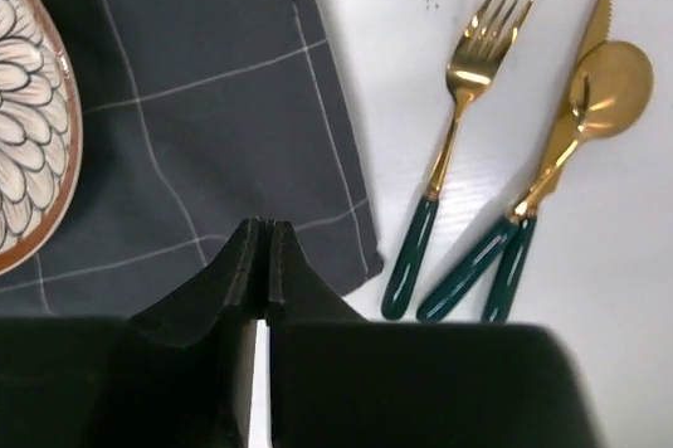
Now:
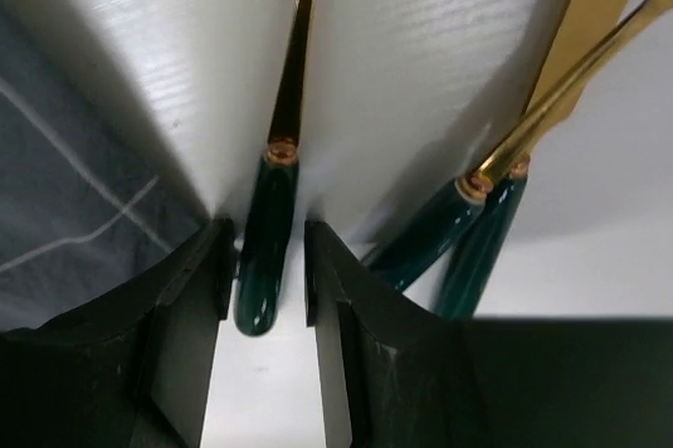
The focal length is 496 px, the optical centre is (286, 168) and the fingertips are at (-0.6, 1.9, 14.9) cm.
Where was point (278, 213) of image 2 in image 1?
[422, 225]
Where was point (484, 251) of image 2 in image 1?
[519, 255]
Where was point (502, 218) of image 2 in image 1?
[527, 238]
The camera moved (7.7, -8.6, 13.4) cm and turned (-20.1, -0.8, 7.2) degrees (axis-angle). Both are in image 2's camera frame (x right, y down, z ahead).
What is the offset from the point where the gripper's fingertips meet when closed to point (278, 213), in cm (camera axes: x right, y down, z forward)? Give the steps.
Match in image 1: (422, 225)
Lens distortion: small
Without the rotation = (422, 225) rotated by (20.1, 0.8, -7.2) degrees = (428, 30)
Shift in y = 30 − 213 = -183 px
Pixels from centre = 30 − 168 = -138 px
Depth = (focal length × move down − pixels from centre × move ahead) / shift = (496 × (-8.6) − (-138) × 13.4) / (-183) = (-4265.6 − (-1849.2)) / (-183) = -2416.4 / (-183) = 13.2 cm
Right of the camera = (x − centre x) × depth / focal length = (278 − 286) × 13.2 / 496 = -0.2 cm
Down from the camera = (y − centre y) × depth / focal length = (213 − 168) × 13.2 / 496 = 1.2 cm
Offset = (right, down, depth) − fingertips = (-0.2, 1.2, 13.2) − (-0.6, 1.9, 14.9) = (0.4, -0.7, -1.7) cm
Would closing now pinch that exact spot? maybe
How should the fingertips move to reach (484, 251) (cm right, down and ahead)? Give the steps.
Match in image 1: (519, 255)
Lens distortion: small
Without the rotation = (519, 255) rotated by (20.1, 0.8, -7.2) degrees = (528, 48)
Shift in y = 48 − 251 = -203 px
Pixels from centre = 48 − 168 = -120 px
Depth = (focal length × move down − pixels from centre × move ahead) / shift = (496 × (-8.6) − (-120) × 13.4) / (-203) = (-4265.6 − (-1608)) / (-203) = -2657.6 / (-203) = 13.1 cm
Right of the camera = (x − centre x) × depth / focal length = (484 − 286) × 13.1 / 496 = 5.2 cm
Down from the camera = (y − centre y) × depth / focal length = (251 − 168) × 13.1 / 496 = 2.2 cm
Offset = (right, down, depth) − fingertips = (5.2, 2.2, 13.1) − (-0.6, 1.9, 14.9) = (5.8, 0.3, -1.8) cm
Would closing now pinch that exact spot? no
